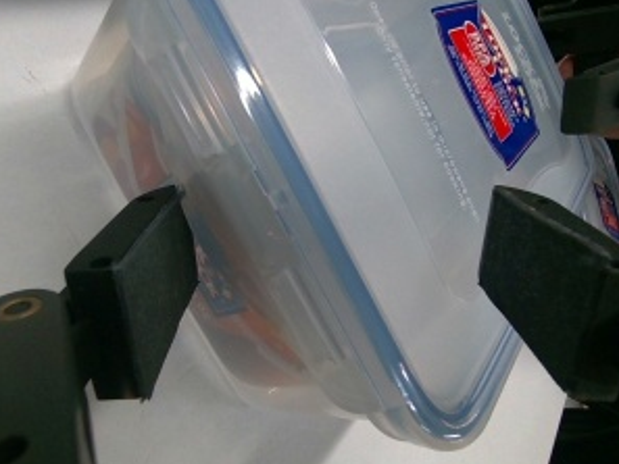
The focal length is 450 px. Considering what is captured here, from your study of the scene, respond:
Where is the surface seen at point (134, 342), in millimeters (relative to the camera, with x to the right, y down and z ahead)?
(-27, 17, 70)

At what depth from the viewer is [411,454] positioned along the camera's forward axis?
0.176 metres

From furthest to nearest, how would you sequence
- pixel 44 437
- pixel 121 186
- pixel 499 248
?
pixel 121 186 > pixel 499 248 > pixel 44 437

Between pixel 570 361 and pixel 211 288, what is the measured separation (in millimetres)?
72

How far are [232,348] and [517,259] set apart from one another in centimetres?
7.6

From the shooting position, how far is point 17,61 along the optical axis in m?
0.116

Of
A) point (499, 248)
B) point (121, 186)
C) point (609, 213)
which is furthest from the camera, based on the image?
point (609, 213)

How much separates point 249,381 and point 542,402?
20.8cm

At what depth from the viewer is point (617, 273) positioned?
0.071 metres

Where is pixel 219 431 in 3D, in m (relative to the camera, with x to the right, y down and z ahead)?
(-0.025, 0.056, 0.126)

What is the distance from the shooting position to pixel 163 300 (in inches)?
3.24

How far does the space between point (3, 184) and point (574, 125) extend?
7.72 inches

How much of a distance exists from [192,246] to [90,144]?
5.1 centimetres

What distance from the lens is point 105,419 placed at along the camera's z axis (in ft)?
0.354

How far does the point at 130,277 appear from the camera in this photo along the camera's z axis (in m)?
0.069

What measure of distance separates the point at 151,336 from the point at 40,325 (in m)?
0.018

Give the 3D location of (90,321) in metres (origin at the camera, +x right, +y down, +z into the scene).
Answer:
(-0.033, 0.013, 0.068)

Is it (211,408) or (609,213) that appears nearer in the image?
(211,408)

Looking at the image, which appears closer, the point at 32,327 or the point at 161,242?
the point at 32,327

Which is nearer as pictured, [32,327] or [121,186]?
[32,327]

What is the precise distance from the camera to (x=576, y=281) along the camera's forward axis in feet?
0.255

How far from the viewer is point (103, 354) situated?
0.070 meters

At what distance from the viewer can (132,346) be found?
69 mm
